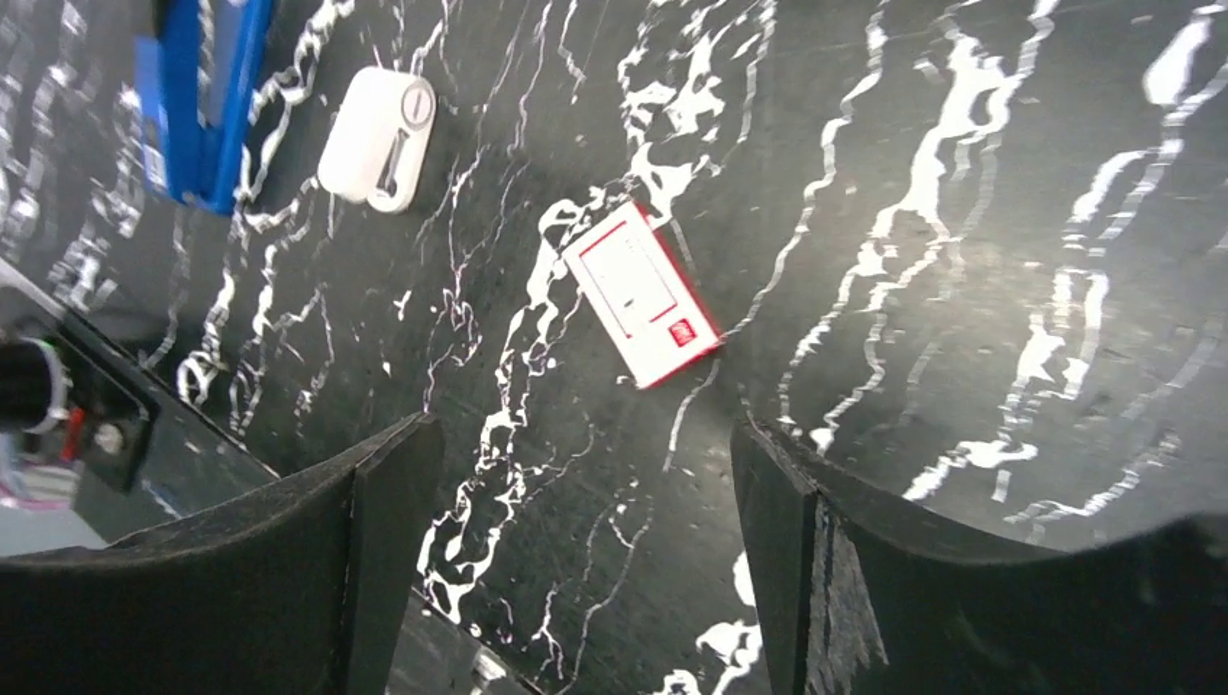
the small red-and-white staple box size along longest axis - 3 in
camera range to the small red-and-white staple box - 10 in
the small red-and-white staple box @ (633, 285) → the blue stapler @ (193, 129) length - 11 in
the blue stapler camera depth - 13 in
